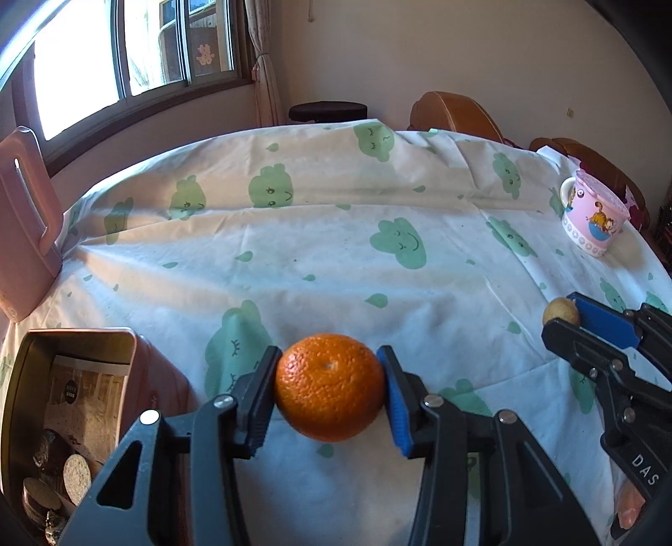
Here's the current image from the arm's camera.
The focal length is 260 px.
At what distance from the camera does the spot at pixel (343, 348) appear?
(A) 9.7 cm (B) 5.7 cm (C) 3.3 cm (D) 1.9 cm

(A) 9.7 cm

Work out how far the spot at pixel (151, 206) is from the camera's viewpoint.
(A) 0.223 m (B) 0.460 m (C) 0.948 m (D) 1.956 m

(A) 0.223 m

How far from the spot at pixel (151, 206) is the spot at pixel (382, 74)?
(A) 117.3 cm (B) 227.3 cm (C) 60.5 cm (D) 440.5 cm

(B) 227.3 cm

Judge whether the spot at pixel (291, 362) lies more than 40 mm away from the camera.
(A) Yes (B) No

(A) Yes

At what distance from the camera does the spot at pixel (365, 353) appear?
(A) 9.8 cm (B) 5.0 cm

(A) 9.8 cm

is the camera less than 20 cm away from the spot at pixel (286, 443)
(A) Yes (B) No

(A) Yes

